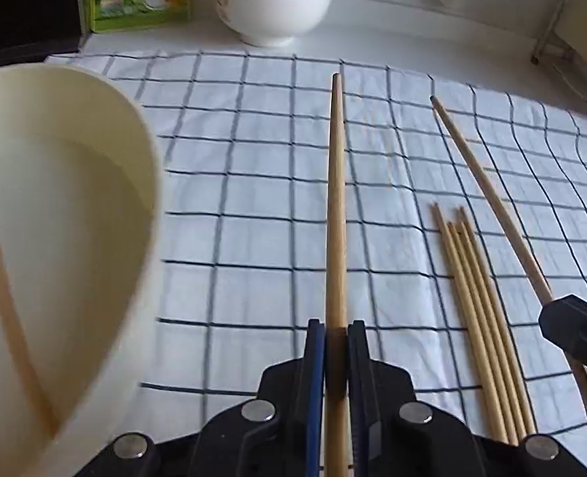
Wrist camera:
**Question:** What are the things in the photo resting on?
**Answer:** They are on a white cloth with a dark grid pattern.

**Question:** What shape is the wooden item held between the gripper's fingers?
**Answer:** It is a long, thin, straight stick.

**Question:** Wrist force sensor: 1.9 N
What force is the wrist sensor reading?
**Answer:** The wrist force sensor reads 1.9 N.

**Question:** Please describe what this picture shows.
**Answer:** A black gripper is at a thin wooden stick above a white checked cloth, with more sticks to the right, a large pale bowl-like container on the left and a white rounded container at the back.

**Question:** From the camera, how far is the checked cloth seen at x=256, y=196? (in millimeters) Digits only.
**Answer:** 279

